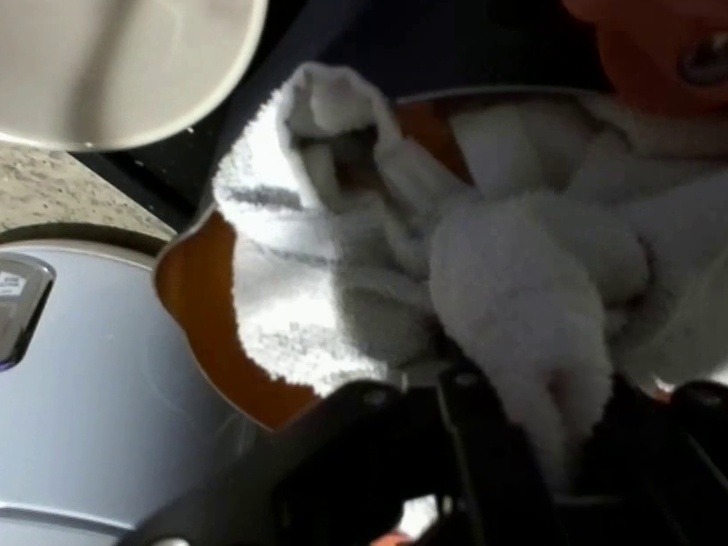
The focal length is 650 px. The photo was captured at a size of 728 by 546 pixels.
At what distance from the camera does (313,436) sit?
108mm

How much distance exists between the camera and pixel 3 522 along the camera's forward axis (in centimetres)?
33.8

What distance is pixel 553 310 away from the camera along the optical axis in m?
0.122

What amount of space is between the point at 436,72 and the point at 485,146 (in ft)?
0.073

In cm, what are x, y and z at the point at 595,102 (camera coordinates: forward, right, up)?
(14.8, 5.3, 3.9)

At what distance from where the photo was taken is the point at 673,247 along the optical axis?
0.136 meters

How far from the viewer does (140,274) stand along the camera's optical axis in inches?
17.81

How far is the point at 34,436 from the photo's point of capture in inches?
14.42

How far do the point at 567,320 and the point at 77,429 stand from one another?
0.337 m

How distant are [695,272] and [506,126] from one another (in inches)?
2.09

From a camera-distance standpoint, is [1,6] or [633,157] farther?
[1,6]

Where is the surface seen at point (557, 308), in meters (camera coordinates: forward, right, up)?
(0.123, 0.037, -0.007)

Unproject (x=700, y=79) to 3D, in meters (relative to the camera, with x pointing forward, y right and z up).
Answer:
(0.133, 0.070, 0.040)

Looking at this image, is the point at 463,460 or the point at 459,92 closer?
the point at 463,460

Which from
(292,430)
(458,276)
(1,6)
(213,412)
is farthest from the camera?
(213,412)

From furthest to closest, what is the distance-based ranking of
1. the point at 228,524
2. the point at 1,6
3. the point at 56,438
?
1. the point at 56,438
2. the point at 1,6
3. the point at 228,524

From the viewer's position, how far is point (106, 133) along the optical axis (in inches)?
9.13

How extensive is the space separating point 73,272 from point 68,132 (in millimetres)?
221

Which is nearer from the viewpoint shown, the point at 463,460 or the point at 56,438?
the point at 463,460

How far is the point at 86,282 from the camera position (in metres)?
0.430

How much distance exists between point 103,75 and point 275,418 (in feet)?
0.517

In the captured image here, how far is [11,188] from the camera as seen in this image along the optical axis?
0.445 meters
